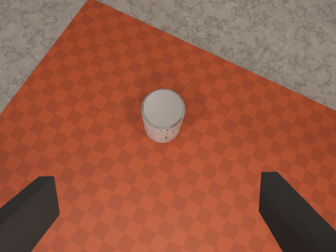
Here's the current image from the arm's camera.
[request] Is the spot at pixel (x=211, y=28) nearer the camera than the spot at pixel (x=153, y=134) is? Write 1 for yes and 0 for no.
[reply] 0
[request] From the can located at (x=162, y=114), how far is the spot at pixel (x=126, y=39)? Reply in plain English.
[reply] I'd say 0.262 metres.
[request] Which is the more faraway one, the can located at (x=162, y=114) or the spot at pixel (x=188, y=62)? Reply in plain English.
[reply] Probably the spot at pixel (x=188, y=62).
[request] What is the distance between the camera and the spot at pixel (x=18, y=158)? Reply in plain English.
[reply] Estimated at 0.475 metres.
